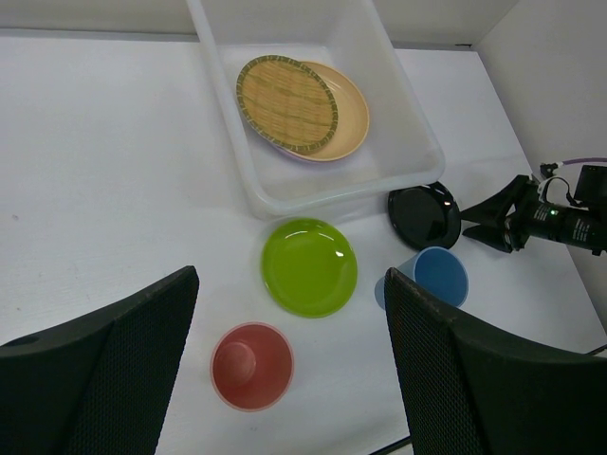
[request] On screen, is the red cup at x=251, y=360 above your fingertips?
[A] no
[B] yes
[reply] A
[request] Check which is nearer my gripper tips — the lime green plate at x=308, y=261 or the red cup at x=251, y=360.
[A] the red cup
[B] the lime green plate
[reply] A
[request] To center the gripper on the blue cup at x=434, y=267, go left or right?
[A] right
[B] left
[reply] A
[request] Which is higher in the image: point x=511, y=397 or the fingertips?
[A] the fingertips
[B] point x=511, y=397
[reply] A
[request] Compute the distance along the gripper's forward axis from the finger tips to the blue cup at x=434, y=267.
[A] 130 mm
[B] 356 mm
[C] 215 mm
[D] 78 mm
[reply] C
